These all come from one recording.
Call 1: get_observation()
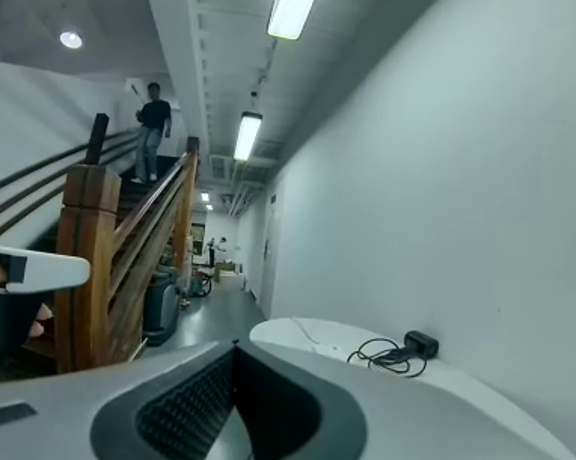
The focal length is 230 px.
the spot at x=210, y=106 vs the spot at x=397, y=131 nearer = the spot at x=397, y=131
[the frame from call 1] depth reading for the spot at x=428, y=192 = 880mm
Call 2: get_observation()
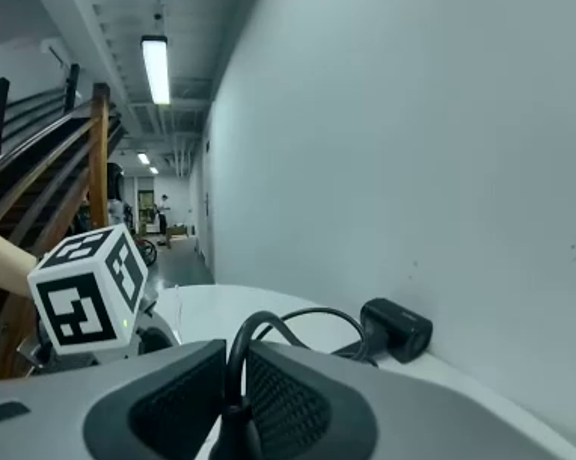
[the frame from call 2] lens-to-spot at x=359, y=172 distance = 518mm
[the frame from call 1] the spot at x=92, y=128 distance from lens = 2215mm
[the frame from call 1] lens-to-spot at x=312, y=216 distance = 2033mm
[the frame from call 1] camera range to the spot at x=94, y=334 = 597mm
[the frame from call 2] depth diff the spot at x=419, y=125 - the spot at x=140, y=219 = -3416mm
